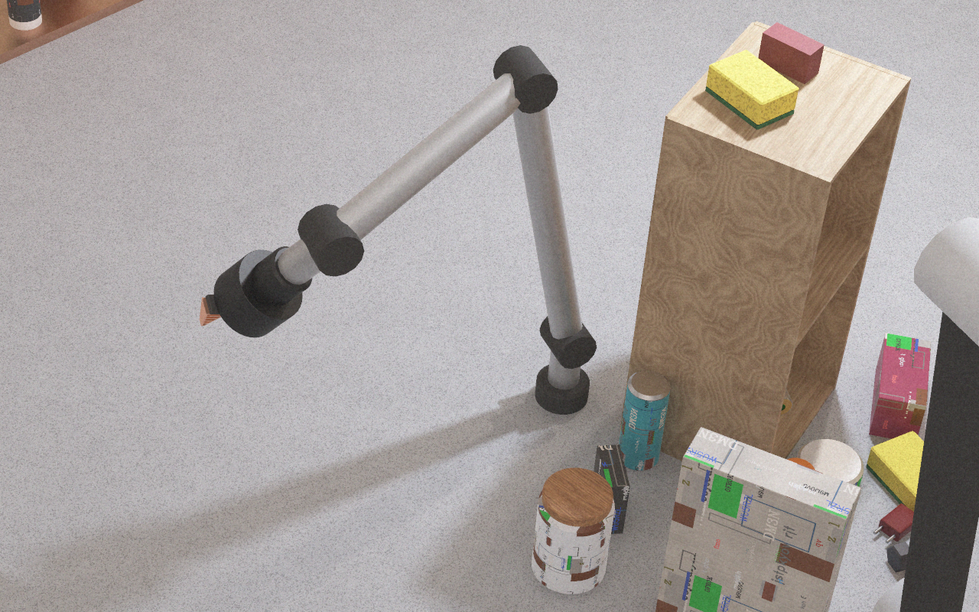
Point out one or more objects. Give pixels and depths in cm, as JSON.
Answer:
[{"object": "jar", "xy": [573, 531], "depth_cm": 227.8}, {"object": "can", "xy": [644, 419], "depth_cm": 244.7}]

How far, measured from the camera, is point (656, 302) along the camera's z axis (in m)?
2.395

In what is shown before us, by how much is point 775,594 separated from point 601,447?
32.0cm

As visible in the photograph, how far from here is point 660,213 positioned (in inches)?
90.92

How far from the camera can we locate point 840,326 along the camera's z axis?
2.572 m

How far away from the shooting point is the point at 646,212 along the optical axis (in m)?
2.900

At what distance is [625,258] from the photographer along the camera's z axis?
282.1 centimetres

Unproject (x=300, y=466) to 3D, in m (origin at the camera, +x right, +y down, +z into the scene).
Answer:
(-0.236, 0.201, 2.487)

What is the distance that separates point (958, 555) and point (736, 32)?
1.430 metres

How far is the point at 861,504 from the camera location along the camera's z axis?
2.493 meters

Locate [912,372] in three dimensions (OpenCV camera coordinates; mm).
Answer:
(549, 87, 2576)

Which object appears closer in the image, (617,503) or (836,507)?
(836,507)

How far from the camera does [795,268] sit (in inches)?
88.51

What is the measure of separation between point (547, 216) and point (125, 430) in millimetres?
616

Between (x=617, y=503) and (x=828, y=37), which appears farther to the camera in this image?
(x=828, y=37)

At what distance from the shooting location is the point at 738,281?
7.563 ft

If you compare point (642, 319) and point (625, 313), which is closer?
point (642, 319)

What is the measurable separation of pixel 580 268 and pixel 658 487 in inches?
16.66
